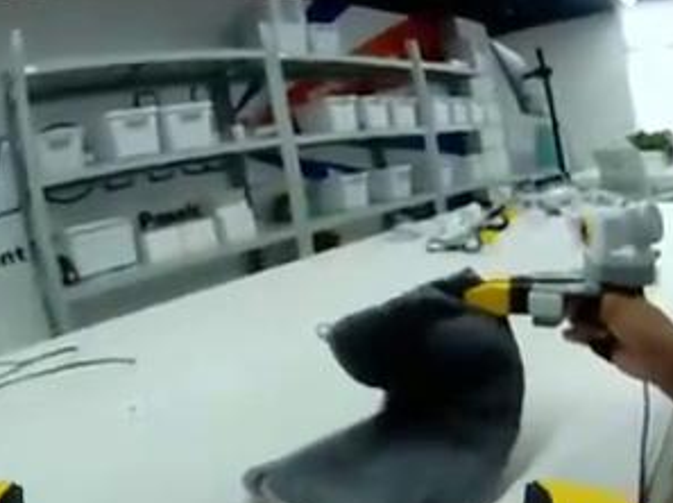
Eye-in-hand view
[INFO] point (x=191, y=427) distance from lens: 0.547 metres
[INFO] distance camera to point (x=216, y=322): 0.995 metres
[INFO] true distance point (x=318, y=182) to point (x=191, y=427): 3.129 metres
